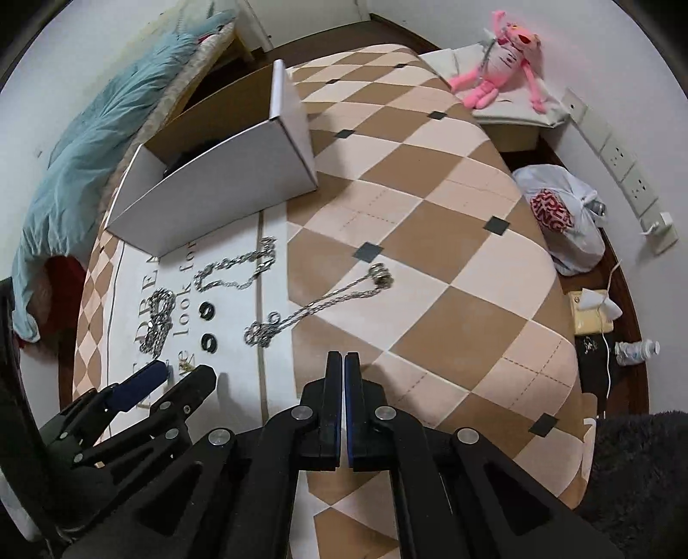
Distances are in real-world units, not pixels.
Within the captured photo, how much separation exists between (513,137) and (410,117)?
0.56 meters

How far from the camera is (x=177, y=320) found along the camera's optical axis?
0.611 feet

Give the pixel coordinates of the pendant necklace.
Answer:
(318,305)

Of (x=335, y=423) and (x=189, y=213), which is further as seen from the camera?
(x=189, y=213)

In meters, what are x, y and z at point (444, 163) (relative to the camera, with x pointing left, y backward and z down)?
(-0.073, -0.165, -0.093)

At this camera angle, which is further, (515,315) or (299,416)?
(515,315)

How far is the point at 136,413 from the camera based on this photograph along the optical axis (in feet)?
0.56

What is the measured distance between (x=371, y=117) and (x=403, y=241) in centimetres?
13.4

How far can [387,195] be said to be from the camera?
6.64 inches

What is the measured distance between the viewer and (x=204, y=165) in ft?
0.45

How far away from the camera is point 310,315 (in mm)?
157

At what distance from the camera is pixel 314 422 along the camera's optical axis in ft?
0.25

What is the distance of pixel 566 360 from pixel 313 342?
150 mm

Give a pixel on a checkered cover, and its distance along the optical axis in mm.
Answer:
(430, 241), 151 mm

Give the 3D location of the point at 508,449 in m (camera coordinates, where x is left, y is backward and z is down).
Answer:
(-0.089, -0.102, 0.084)

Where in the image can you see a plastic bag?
[559,215]

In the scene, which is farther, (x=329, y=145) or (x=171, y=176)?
(x=329, y=145)

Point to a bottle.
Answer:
(637, 351)

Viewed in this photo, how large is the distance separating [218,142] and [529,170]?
2.214 ft

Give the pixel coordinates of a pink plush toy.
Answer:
(503, 56)

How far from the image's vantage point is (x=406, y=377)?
5.17 inches

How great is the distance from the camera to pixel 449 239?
14.7 cm
